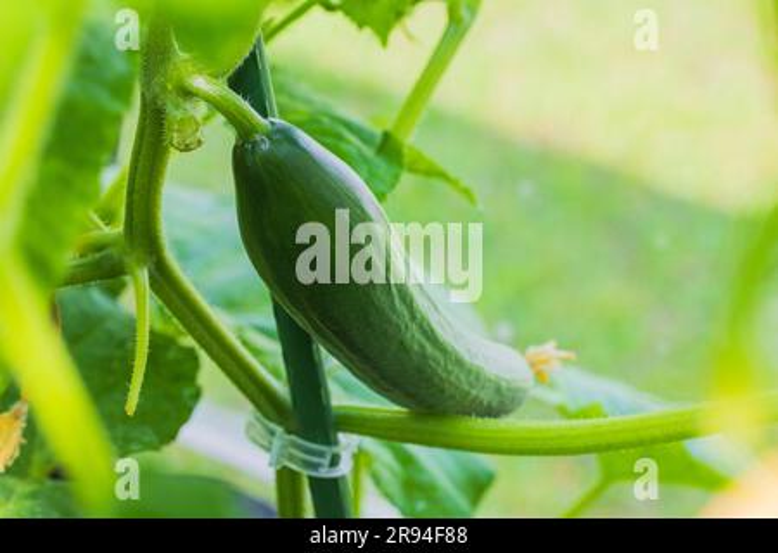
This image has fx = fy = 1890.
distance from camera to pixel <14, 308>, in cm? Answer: Approx. 31.8 cm.
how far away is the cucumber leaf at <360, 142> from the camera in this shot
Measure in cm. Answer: Approx. 61.6 cm.
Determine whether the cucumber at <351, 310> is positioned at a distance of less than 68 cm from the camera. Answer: Yes.
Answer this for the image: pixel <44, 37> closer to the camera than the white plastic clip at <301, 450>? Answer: Yes.
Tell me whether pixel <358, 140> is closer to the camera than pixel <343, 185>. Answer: No.
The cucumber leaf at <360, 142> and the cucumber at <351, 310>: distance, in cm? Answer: Approx. 10.6 cm.
